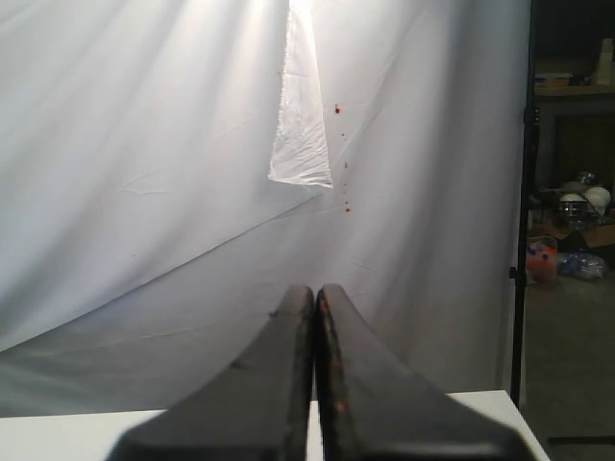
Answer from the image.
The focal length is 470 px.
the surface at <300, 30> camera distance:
1.24 metres
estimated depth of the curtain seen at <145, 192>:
1.19 metres
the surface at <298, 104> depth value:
1.26 metres
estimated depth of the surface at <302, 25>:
1.24 metres
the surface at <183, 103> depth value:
1.18 metres
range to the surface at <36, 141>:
1.10 metres
